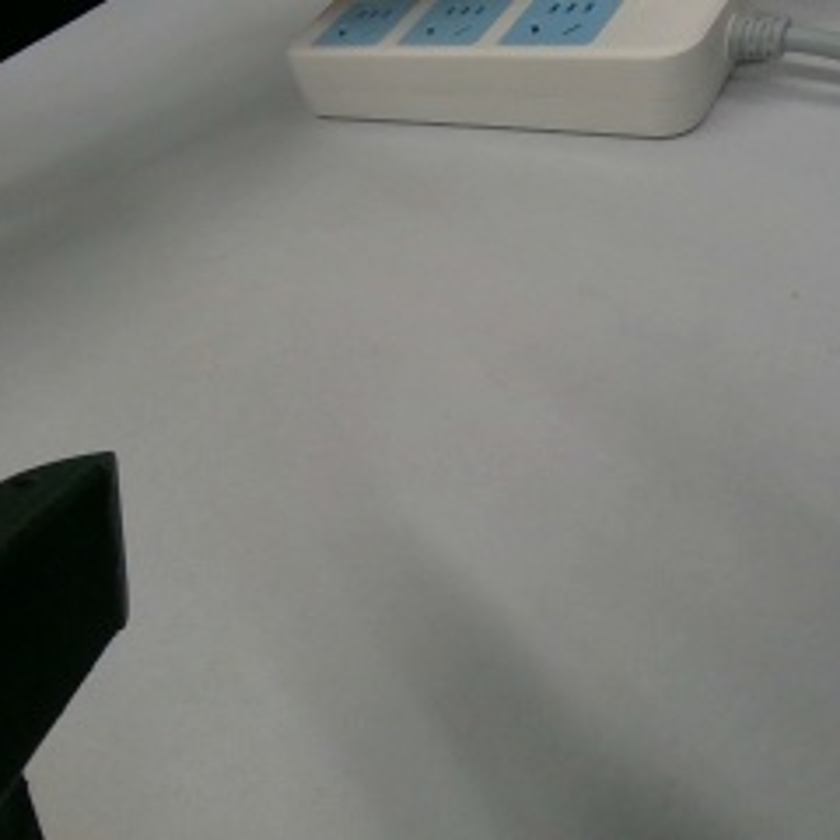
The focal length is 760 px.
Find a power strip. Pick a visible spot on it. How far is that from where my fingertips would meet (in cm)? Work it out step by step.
Where the fingertips would meet: pixel (468, 463), depth ≈ 11.2 cm
Power strip: pixel (551, 64), depth ≈ 24.1 cm
Ahead = object depth - fingertip depth = 24.1 - 11.2 = 12.9 cm
Right of the fingertips ≈ 3.7 cm
Down from the fingertips ≈ -11.9 cm
Straight-line distance = √(ahead² + right² + down²) = √(12.9² + 3.7² + (-11.9)²) = 17.9 cm
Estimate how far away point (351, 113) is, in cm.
30.5
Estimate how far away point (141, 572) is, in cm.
20.3
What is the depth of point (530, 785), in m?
0.142
